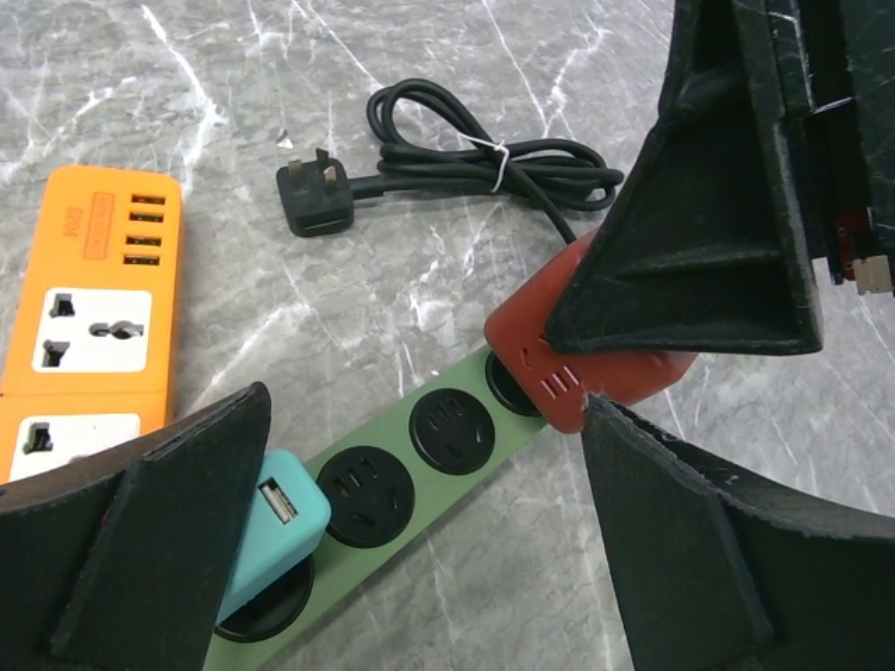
Operator: If a divider were set up midway between the red plug located at (557, 380) and the teal plug located at (287, 520), which compartment would the teal plug located at (287, 520) end up in, from the camera's view: left or right?
Robot: Left.
Operator: On a slide of this picture viewed from its printed side, which way from the red plug located at (557, 380) is the teal plug located at (287, 520), left or right?
Robot: Left.
